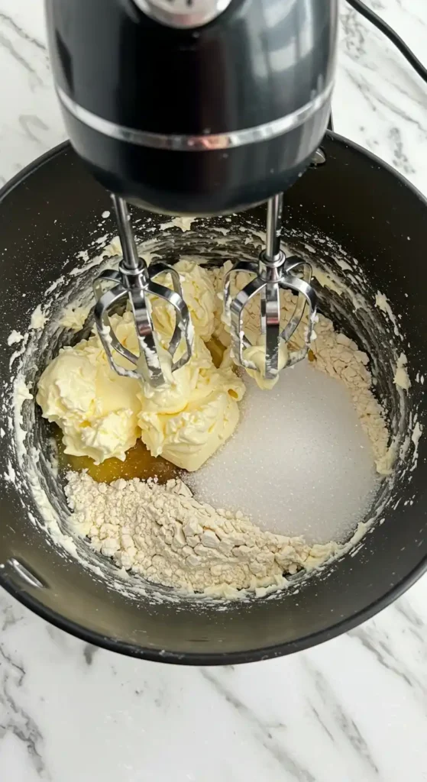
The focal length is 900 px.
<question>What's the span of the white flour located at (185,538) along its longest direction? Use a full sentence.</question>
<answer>At full length, the white flour located at (185,538) measures close to 15.0 cm.</answer>
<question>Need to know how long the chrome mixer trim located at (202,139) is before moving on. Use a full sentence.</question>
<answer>In the real world, the longest dimension of the chrome mixer trim located at (202,139) is about 8.6 cm.</answer>
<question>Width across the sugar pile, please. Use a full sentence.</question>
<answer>The breadth of the sugar pile is about 10.2 cm.</answer>
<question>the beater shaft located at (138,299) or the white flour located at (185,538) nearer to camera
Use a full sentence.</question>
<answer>Between the beater shaft located at (138,299) and the white flour located at (185,538), the one closer to the camera is the beater shaft.</answer>
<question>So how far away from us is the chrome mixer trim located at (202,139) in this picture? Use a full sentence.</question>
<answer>The chrome mixer trim located at (202,139) sits 30.2 cm from the camera.</answer>
